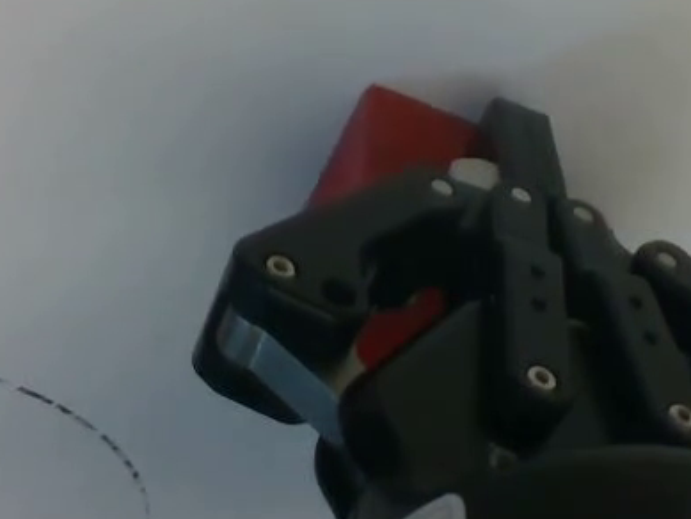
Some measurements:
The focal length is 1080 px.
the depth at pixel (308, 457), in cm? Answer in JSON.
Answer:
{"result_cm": 38}
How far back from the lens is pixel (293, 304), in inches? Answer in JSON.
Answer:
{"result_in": 6}
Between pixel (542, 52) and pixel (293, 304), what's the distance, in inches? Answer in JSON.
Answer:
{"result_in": 5}
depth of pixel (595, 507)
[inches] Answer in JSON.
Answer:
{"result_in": 4}
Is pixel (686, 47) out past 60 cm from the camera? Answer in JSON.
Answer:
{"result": false}
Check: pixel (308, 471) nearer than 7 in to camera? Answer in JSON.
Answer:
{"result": false}
